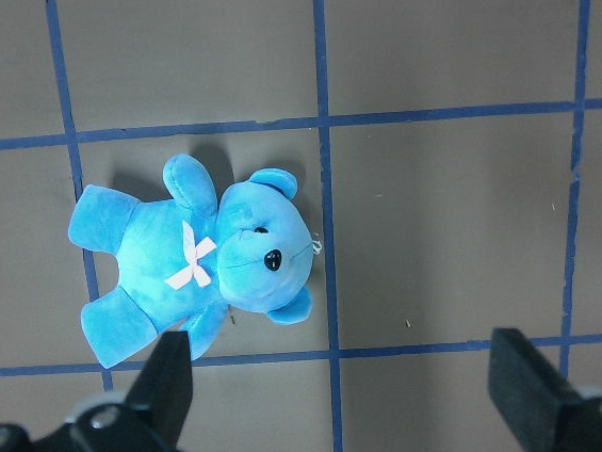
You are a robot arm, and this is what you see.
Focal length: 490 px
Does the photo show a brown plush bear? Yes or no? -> No.
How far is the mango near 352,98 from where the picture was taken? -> This image doesn't seem to have a mango in it.
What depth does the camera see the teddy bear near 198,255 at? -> Depth: 41.6 centimetres.
